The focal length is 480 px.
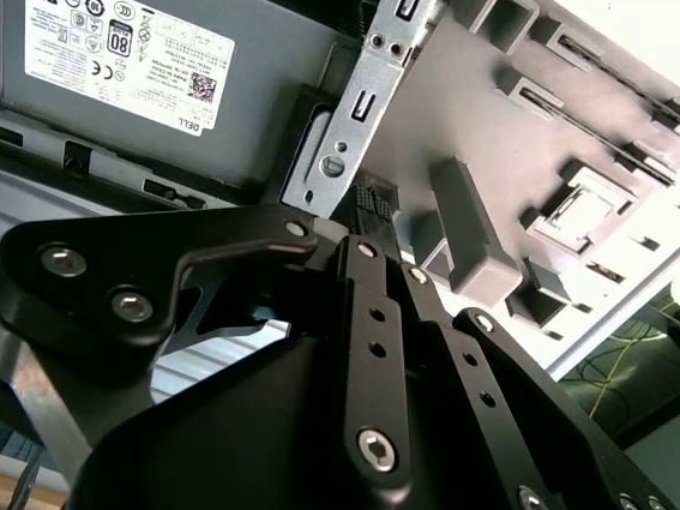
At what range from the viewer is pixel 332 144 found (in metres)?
0.184

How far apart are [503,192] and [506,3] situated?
0.139 metres

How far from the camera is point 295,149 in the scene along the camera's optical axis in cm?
18.8

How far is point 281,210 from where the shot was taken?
0.395 feet

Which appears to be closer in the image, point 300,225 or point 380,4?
point 300,225

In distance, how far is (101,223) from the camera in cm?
8.5

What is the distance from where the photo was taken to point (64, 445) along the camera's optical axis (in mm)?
66

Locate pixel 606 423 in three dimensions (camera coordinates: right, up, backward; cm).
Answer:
(100.3, -63.2, -179.3)

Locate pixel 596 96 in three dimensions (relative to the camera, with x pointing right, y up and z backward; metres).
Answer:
(0.180, 0.111, -0.332)

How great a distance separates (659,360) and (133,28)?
1.884m

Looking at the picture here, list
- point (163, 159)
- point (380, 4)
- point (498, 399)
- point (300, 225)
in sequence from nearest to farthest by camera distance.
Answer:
point (498, 399) → point (300, 225) → point (380, 4) → point (163, 159)

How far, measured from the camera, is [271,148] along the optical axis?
0.655 feet

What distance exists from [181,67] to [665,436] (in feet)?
6.951

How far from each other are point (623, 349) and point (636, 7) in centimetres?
154.2

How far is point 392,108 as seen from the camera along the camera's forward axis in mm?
343

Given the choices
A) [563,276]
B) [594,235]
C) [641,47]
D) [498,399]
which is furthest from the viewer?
[563,276]

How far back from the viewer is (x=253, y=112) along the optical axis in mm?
192

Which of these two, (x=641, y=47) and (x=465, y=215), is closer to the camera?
(x=465, y=215)

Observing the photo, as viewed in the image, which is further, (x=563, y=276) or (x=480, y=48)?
(x=563, y=276)

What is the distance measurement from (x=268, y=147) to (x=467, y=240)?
0.136m

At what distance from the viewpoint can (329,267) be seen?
118 millimetres

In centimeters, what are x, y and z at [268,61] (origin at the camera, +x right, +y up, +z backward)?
(-2.8, 7.4, -18.1)

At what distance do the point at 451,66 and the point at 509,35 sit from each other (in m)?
0.047
